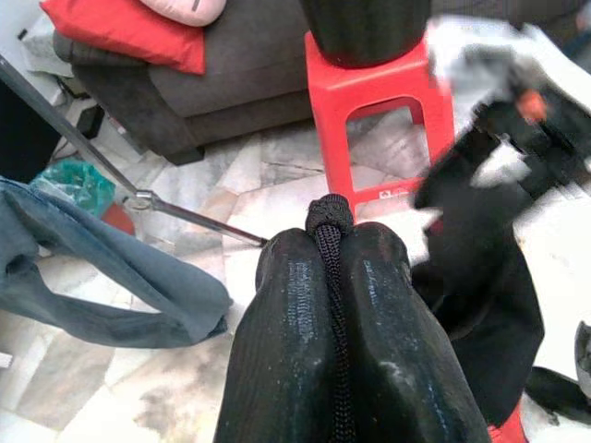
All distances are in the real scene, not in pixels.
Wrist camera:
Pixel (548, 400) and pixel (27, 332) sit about fifty inches from each other.
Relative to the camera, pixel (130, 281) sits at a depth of twenty-one inches.
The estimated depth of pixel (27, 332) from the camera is forty-two inches.
